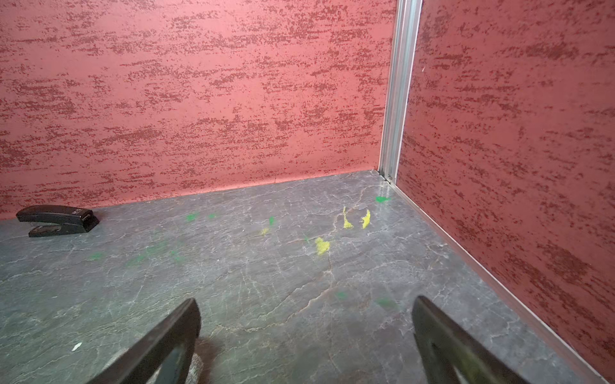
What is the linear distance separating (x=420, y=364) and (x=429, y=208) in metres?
0.294

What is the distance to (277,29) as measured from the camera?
15.36 inches

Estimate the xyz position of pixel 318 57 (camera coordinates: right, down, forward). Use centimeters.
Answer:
(3.0, -24.0, 42.2)

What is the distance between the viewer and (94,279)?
30.2 cm

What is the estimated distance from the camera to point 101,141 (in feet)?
1.363

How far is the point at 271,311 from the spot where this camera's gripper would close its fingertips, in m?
0.171

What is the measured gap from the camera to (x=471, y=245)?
339 mm

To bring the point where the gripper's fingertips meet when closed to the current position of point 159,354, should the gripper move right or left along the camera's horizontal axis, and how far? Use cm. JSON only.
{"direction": "left", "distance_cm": 4.9}

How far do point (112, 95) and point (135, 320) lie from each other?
365 mm

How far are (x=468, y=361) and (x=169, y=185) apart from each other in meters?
0.538

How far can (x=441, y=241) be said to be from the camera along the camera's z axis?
308 millimetres

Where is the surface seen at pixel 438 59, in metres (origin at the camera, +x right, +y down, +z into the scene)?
(0.223, -0.200, 0.356)

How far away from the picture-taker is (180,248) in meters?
0.340

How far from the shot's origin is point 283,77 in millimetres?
425

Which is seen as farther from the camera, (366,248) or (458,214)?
(458,214)

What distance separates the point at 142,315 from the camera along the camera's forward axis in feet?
0.825

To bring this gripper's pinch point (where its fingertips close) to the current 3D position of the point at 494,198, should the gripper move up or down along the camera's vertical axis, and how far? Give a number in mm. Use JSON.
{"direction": "up", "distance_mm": 39}

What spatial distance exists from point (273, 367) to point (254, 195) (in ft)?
1.018

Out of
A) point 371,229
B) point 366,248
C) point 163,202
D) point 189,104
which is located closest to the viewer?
point 366,248

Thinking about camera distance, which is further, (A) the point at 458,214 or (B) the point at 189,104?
(B) the point at 189,104

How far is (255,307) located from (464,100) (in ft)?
1.290

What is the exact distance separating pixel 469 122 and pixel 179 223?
0.502 m

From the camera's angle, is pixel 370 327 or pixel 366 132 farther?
pixel 366 132

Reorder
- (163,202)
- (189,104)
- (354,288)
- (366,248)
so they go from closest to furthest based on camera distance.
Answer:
(354,288) → (366,248) → (189,104) → (163,202)

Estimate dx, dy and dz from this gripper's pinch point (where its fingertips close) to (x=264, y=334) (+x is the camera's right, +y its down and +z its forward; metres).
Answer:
(-0.041, 0.090, 0.128)

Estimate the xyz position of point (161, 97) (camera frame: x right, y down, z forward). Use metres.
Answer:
(-0.266, -0.160, 0.403)

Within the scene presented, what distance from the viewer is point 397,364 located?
0.633 feet
